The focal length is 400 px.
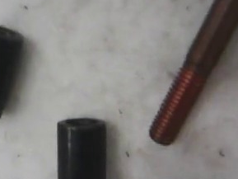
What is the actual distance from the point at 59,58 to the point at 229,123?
64mm

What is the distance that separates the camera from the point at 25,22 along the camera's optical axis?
0.152 metres

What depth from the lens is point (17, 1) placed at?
0.152 metres

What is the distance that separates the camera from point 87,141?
136 millimetres

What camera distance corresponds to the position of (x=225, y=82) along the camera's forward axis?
13.4cm

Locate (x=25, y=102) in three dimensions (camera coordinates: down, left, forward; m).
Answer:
(0.005, 0.037, 0.157)

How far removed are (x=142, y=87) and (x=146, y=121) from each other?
0.041 ft

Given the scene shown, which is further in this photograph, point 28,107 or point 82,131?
point 28,107

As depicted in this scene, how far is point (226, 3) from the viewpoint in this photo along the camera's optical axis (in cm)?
12.2

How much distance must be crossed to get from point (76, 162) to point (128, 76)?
0.115 ft

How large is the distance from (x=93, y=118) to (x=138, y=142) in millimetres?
19

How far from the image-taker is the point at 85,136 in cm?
13.6

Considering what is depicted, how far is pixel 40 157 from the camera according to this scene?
0.517ft

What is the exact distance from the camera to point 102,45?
145 mm

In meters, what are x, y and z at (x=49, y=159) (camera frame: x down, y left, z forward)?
(0.028, 0.027, 0.156)
